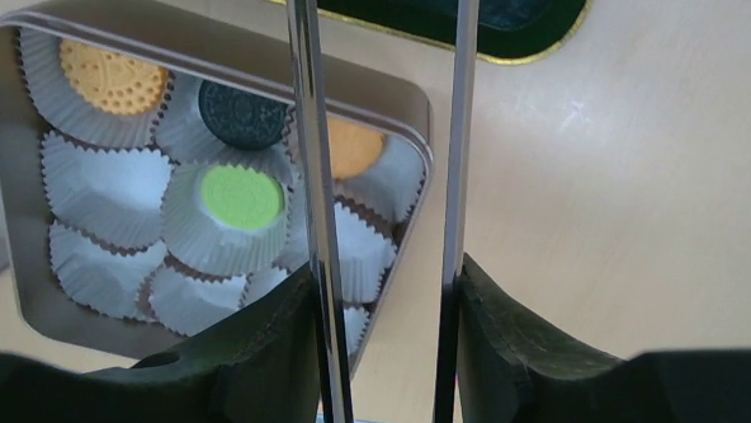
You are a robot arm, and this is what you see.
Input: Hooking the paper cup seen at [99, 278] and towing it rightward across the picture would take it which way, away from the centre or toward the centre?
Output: Toward the centre.
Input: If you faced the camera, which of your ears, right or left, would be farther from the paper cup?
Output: Left.
